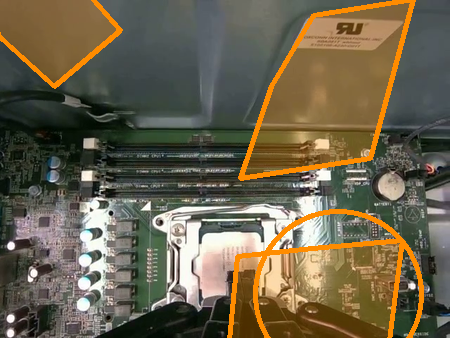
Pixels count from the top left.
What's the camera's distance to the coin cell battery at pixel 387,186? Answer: 19.5 cm
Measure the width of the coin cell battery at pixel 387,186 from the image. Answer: 2.3 cm
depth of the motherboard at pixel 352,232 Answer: 19.6 cm
